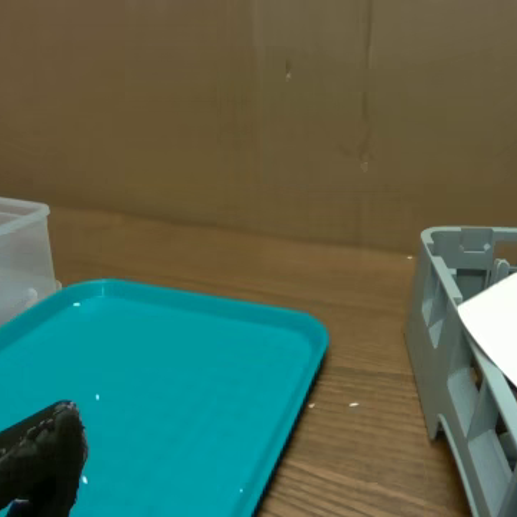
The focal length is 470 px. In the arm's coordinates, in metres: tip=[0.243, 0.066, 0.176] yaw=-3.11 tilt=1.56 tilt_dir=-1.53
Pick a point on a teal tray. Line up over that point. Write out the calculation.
Teal tray: at (183, 366)
Where the gripper would land: below the picture
Offset right in the picture ≈ -0.109 m
Offset up in the picture ≈ 0.259 m
Picture right, in the arm's axes = (cos(yaw), sin(yaw)) = (cos(-3.11), sin(-3.11)) = (-1.000, -0.032)
Picture up, in the arm's axes = (-sin(yaw), cos(yaw)) = (0.032, -1.000)
Move = offset right × picture right + offset up × picture up = -0.109 × (-1.000, -0.032) + 0.259 × (0.032, -1.000) = (0.117, -0.256) m
New position = tip + move = (0.243, 0.066) + (0.117, -0.256) = (0.360, -0.190) m
Distance to move = √(0.117² + (-0.256)²) = 0.281 m
Lined up to begin with (within 0.02 m)? 0.281 ≥ 0.02, so no
